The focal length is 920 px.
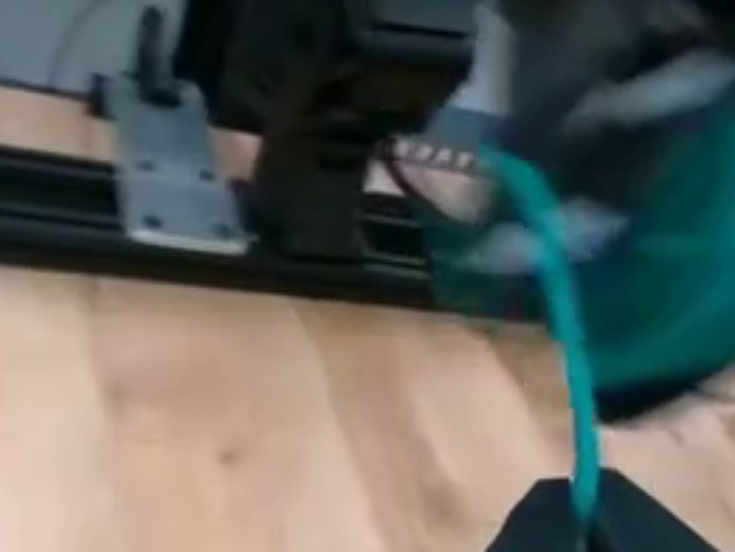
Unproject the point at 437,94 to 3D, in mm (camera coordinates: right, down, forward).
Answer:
(33, -80, 412)

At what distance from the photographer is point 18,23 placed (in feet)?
8.586

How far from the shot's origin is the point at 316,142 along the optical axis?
426mm

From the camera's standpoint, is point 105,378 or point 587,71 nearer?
point 587,71

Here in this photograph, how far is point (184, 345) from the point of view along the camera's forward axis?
39.8 cm

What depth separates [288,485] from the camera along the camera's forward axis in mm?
342

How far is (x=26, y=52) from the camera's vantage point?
2472mm

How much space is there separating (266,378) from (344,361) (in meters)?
0.042

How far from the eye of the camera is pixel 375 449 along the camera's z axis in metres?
0.375

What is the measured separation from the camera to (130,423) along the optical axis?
1.143ft

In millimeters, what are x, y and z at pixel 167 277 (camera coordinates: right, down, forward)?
(-89, 2, 433)

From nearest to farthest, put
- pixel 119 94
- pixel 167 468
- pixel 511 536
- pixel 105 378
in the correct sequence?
1. pixel 511 536
2. pixel 167 468
3. pixel 105 378
4. pixel 119 94

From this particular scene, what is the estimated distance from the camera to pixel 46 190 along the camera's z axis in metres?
0.450

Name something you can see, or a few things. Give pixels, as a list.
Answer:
- teal cord [581,423]
- spool [674,268]

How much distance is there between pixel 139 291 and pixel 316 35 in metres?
0.137

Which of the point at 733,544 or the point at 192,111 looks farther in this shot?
the point at 192,111

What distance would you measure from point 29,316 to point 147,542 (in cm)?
12.6

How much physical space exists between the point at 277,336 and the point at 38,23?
249.7 centimetres
